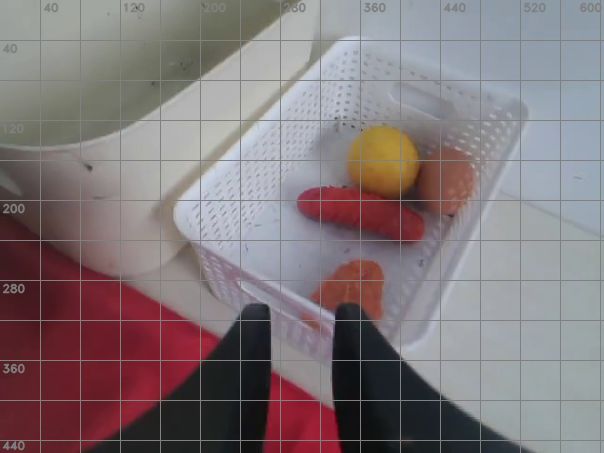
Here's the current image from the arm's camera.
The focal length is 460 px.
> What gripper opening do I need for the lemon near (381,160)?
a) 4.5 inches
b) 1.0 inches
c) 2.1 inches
c) 2.1 inches
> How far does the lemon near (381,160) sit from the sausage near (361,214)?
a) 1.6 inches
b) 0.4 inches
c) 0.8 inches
a) 1.6 inches
